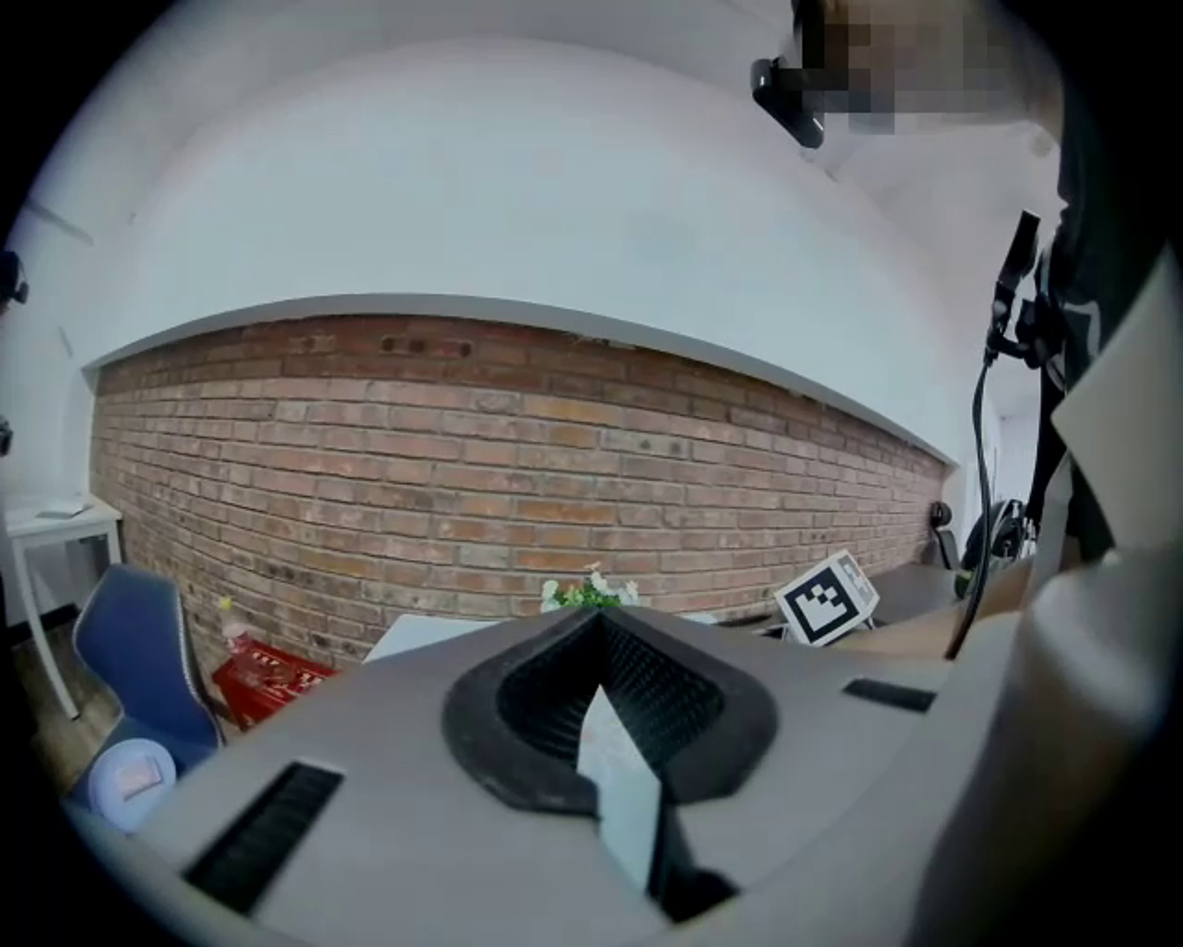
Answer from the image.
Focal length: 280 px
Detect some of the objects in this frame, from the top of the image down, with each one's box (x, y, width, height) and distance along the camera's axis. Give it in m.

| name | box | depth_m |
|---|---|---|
| potted plant | [542, 562, 98, 50] | 0.484 |
| white side table | [362, 612, 355, 50] | 0.481 |

